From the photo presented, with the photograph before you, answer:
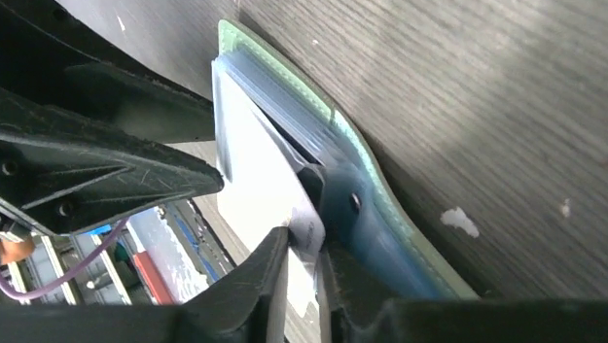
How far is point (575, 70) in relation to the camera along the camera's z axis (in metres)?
0.07

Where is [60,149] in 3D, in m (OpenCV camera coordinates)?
(-0.086, -0.008, 0.149)

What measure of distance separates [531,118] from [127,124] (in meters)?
0.17

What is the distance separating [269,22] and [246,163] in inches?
1.99

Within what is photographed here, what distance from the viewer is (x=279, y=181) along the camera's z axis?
0.463 feet

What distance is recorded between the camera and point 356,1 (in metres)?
0.10

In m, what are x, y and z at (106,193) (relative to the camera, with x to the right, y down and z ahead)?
(-0.085, 0.010, 0.182)

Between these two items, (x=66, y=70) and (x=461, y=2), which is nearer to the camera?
(x=461, y=2)

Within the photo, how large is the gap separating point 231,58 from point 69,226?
0.11 meters

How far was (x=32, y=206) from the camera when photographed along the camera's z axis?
17.0 centimetres

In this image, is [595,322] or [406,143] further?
[406,143]

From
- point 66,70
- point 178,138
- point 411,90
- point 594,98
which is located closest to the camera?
point 594,98

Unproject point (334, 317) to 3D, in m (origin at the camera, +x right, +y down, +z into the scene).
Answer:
(0.005, 0.025, 0.071)

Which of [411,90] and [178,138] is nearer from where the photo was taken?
[411,90]

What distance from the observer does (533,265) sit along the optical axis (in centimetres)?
8.8

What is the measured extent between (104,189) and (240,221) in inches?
2.34

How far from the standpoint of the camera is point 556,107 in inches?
2.83

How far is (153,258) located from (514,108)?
2.432 ft

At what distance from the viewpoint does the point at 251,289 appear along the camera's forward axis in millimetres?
87

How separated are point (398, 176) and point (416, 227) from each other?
15 millimetres

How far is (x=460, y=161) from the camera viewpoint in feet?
0.31

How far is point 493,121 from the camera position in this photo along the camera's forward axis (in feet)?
0.27

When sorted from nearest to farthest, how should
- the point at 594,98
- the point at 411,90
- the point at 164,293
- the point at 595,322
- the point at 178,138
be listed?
the point at 595,322 < the point at 594,98 < the point at 411,90 < the point at 178,138 < the point at 164,293
